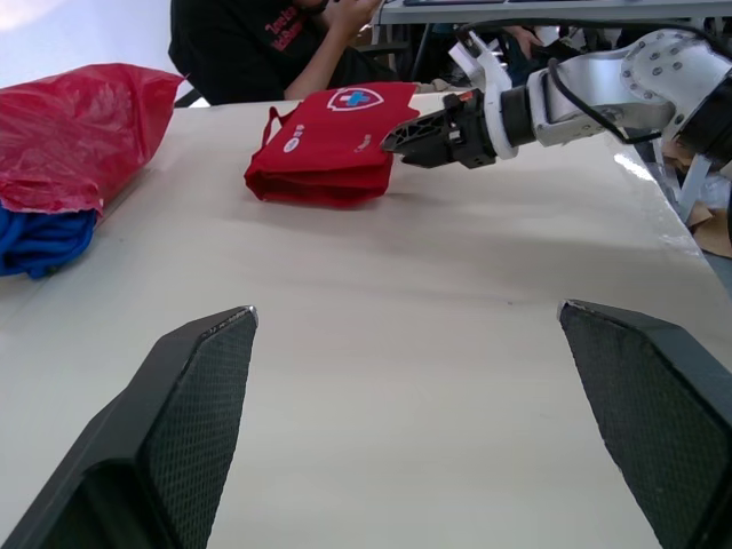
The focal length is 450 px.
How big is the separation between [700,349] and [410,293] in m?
0.278

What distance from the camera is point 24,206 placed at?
1.230ft

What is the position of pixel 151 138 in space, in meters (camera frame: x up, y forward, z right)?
(0.164, 0.526, -0.261)

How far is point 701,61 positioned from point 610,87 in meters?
0.053

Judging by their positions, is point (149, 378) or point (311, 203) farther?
point (311, 203)

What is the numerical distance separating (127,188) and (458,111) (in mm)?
395

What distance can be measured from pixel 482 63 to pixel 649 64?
0.124 metres

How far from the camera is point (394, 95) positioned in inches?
20.06

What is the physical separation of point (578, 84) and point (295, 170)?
25.9cm

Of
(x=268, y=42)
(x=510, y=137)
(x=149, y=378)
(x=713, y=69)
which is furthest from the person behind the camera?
(x=268, y=42)

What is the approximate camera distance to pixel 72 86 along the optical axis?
0.470 meters

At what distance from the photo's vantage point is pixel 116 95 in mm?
493

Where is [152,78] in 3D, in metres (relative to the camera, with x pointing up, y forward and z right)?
(0.234, 0.518, -0.256)

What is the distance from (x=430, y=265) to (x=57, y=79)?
0.448 meters

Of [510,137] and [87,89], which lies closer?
[510,137]

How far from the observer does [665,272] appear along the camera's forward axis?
345 mm

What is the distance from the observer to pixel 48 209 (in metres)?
0.389

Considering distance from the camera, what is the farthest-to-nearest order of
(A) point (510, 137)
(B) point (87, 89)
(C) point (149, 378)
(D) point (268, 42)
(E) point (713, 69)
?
(D) point (268, 42), (B) point (87, 89), (A) point (510, 137), (E) point (713, 69), (C) point (149, 378)

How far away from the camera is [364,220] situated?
0.427m

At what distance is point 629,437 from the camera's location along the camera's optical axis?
7.6 cm

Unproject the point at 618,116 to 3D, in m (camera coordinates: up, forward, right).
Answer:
(0.116, 0.320, 0.179)

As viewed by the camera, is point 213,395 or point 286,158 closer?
point 213,395

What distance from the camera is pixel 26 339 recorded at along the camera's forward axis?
0.350 meters
